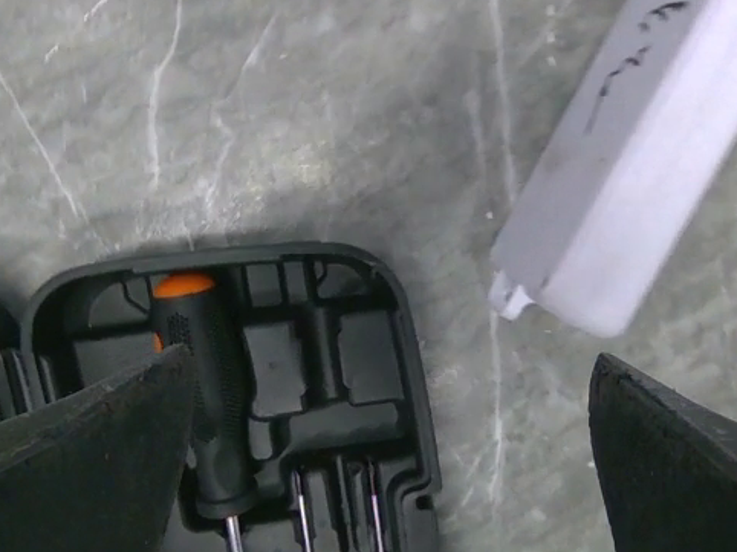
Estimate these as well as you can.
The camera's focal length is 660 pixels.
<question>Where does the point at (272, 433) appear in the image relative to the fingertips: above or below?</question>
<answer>below</answer>
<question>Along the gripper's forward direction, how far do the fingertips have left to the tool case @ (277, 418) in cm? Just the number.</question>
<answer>4.4</answer>
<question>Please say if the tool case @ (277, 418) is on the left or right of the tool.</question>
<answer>left</answer>
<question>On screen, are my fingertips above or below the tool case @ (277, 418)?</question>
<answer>above</answer>
